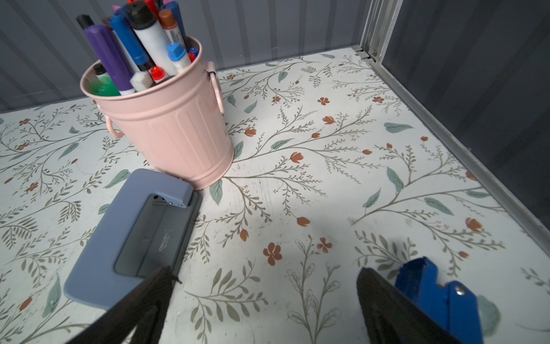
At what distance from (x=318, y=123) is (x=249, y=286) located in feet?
0.64

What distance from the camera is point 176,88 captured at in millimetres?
147

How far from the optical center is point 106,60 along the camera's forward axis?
0.13 meters

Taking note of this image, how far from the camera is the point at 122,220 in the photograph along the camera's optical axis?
5.73 inches

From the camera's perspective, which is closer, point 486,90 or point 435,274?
point 435,274

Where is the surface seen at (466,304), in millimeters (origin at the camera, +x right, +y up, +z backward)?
(118, -75, -114)

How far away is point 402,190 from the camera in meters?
0.19

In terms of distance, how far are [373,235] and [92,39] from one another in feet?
0.82

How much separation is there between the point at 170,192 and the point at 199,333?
0.10 metres

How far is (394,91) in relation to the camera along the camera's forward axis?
0.914 feet

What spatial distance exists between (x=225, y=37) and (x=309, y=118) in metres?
0.25

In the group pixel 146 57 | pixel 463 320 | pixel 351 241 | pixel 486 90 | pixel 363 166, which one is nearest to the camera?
pixel 463 320

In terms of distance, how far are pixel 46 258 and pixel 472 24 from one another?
1.780 ft

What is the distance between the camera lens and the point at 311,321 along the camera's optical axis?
13.8 cm

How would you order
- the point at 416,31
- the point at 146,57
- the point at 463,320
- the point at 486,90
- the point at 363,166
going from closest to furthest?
the point at 463,320 → the point at 146,57 → the point at 363,166 → the point at 486,90 → the point at 416,31

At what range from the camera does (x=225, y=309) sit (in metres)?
0.15

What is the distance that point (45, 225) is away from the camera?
20.7cm

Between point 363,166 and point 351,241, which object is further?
point 363,166

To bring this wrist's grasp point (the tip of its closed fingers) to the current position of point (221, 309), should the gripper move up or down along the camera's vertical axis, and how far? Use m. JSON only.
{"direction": "down", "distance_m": 0.050}

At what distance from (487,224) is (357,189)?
10.4cm

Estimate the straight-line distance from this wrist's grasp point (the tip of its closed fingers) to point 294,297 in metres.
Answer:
0.07

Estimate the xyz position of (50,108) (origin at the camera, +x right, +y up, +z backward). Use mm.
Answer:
(-388, 101, -344)

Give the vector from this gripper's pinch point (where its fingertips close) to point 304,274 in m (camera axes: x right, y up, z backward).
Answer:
(0.030, -0.029, -0.061)

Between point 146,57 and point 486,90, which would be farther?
point 486,90

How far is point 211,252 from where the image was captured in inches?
6.80

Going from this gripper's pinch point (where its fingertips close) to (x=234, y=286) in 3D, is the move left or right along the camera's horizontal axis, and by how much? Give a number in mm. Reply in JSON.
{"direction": "left", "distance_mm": 27}

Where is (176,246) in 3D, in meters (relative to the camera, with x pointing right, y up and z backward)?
(-0.076, -0.061, -0.163)
